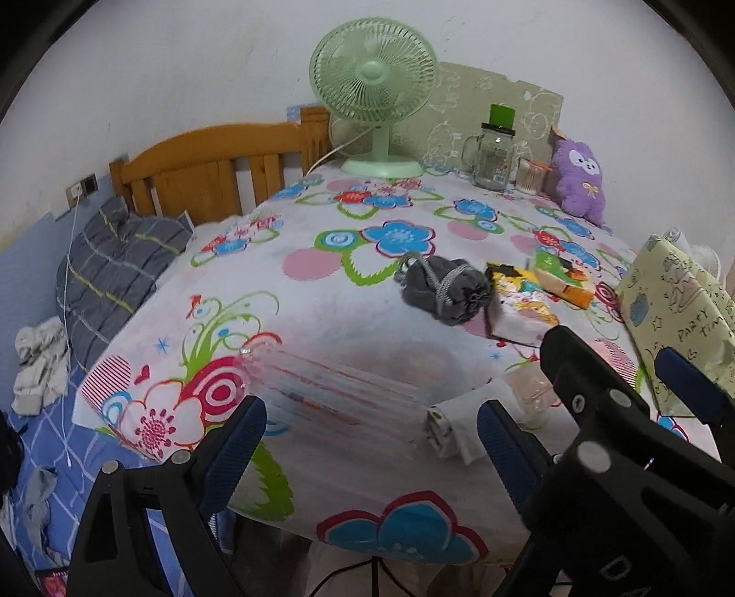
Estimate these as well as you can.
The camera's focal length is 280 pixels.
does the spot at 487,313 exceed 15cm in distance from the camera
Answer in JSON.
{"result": true}
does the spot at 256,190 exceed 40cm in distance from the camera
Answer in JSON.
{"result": true}
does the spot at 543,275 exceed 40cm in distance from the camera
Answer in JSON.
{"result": false}
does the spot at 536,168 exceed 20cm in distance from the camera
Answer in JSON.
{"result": true}
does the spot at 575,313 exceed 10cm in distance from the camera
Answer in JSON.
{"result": true}
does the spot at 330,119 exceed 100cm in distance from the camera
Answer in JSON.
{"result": false}
